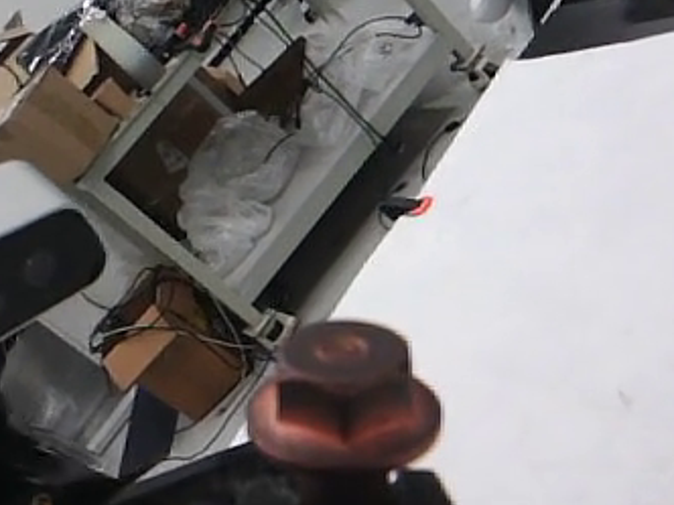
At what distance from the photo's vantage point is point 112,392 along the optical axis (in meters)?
2.764

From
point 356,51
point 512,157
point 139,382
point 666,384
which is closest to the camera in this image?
point 666,384

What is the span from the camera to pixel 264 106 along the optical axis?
106.59 inches

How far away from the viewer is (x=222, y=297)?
2338 millimetres

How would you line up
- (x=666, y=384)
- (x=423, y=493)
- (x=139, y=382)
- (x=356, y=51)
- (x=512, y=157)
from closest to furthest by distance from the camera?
(x=423, y=493) → (x=666, y=384) → (x=512, y=157) → (x=139, y=382) → (x=356, y=51)

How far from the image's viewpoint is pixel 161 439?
2491 mm

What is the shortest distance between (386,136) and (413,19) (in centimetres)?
35.0

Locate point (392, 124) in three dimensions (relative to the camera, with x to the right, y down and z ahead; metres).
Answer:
(0.141, -0.323, 2.521)

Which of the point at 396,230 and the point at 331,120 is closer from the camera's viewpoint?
the point at 396,230

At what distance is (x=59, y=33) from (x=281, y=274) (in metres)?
0.802

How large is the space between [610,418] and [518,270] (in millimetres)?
163

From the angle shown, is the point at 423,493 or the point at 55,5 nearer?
the point at 423,493

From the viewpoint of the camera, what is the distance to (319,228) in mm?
2624

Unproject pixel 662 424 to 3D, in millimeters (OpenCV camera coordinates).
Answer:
(156, 83, 477)

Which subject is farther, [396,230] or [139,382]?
[139,382]

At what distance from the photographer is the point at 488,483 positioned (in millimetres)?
531

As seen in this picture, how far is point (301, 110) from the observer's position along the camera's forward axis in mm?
2713

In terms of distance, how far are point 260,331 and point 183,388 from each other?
0.225 m

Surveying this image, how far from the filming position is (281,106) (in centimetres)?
272.1

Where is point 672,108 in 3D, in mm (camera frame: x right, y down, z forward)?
(220, -94, 655)

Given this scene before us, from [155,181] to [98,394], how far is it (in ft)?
2.271

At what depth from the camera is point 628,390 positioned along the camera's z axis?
0.507 meters

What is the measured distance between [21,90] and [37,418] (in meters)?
1.188
